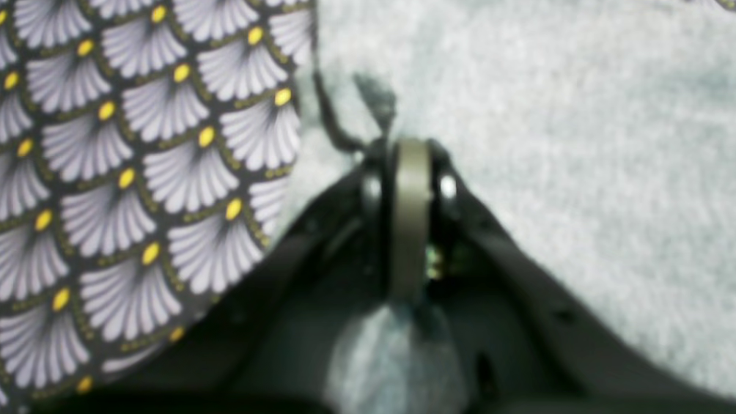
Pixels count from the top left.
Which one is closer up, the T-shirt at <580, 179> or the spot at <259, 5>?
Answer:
T-shirt at <580, 179>
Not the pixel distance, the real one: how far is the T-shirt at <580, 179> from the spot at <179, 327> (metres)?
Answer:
0.127
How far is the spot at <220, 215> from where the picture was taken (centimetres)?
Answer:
12.9
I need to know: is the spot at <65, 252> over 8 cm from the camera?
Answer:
Yes.
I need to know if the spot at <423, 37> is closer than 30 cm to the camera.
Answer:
Yes.
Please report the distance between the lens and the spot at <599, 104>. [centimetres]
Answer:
11.9
